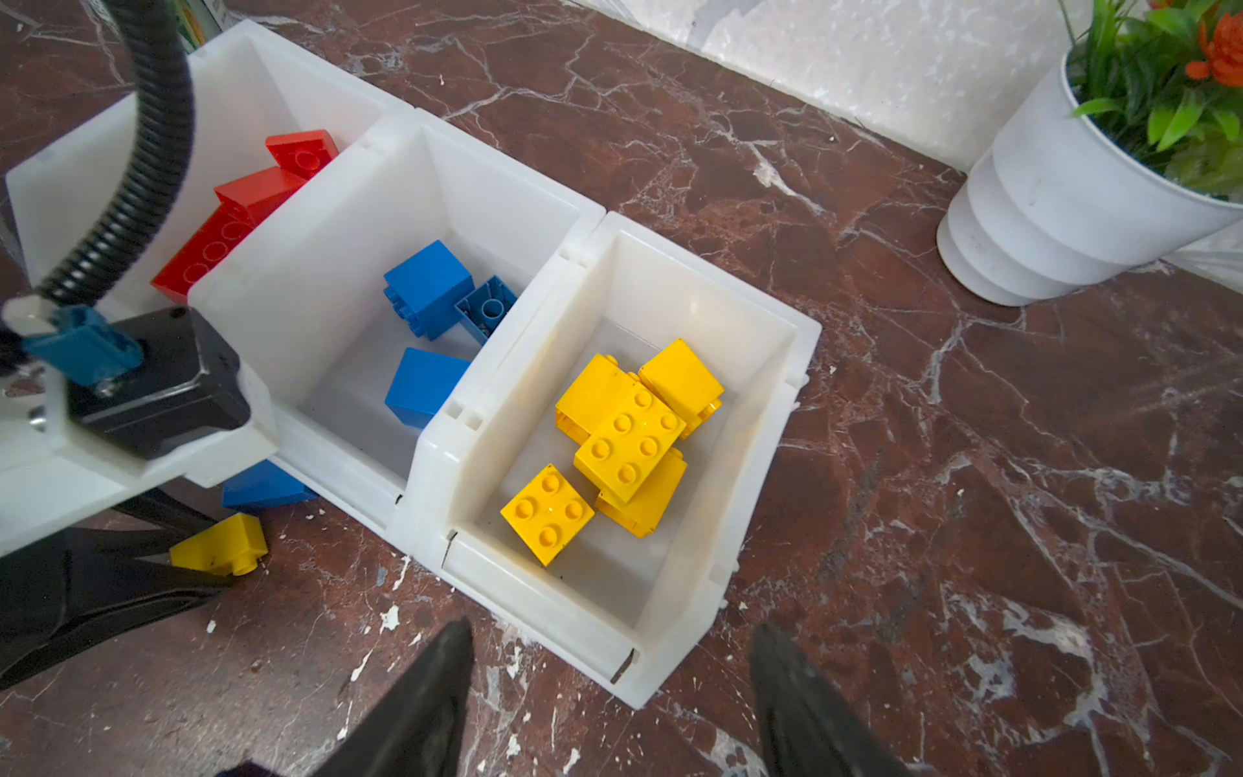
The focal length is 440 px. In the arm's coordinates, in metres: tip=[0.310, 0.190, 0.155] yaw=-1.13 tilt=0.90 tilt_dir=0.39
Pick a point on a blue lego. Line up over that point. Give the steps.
Blue lego: pixel (429, 281)
Going straight down, the gripper lands at: (584, 623)
Offset right in the picture: about -0.091 m
Offset up in the picture: about 0.167 m
Picture right, in the arm's axes = (cos(yaw), sin(yaw)) = (cos(-1.13), sin(-1.13)) = (0.427, -0.904)
Picture up, in the arm's axes = (-sin(yaw), cos(yaw)) = (0.904, 0.427)
Move = offset right * picture right + offset up * picture up = -0.091 * (0.427, -0.904) + 0.167 * (0.904, 0.427) = (0.112, 0.154) m
Target = tip + move = (0.310, 0.190) + (0.112, 0.154) = (0.422, 0.344) m
Distance to move = sqrt(0.112^2 + 0.154^2) = 0.190 m
Lined up before the move (within 0.02 m)? 0.190 >= 0.02, so no
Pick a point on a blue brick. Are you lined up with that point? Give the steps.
Blue brick: pixel (485, 305)
Going straight down, the gripper lands at: (584, 623)
Offset right in the picture: about -0.061 m
Offset up in the picture: about 0.161 m
Picture right, in the arm's axes = (cos(yaw), sin(yaw)) = (cos(-1.13), sin(-1.13)) = (0.427, -0.904)
Picture up, in the arm's axes = (-sin(yaw), cos(yaw)) = (0.904, 0.427)
Move = offset right * picture right + offset up * picture up = -0.061 * (0.427, -0.904) + 0.161 * (0.904, 0.427) = (0.119, 0.124) m
Target = tip + move = (0.310, 0.190) + (0.119, 0.124) = (0.429, 0.314) m
Distance to move = sqrt(0.119^2 + 0.124^2) = 0.172 m
Lined up (within 0.02 m)? 0.172 >= 0.02, so no
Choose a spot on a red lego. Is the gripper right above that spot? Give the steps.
Red lego: pixel (300, 152)
Going straight down, the gripper lands at: (584, 623)
Offset right in the picture: about -0.179 m
Offset up in the picture: about 0.248 m
Picture right, in the arm's axes = (cos(yaw), sin(yaw)) = (cos(-1.13), sin(-1.13)) = (0.427, -0.904)
Picture up, in the arm's axes = (-sin(yaw), cos(yaw)) = (0.904, 0.427)
Move = offset right * picture right + offset up * picture up = -0.179 * (0.427, -0.904) + 0.248 * (0.904, 0.427) = (0.148, 0.268) m
Target = tip + move = (0.310, 0.190) + (0.148, 0.268) = (0.458, 0.458) m
Distance to move = sqrt(0.148^2 + 0.268^2) = 0.306 m
Lined up (within 0.02 m)? 0.306 >= 0.02, so no
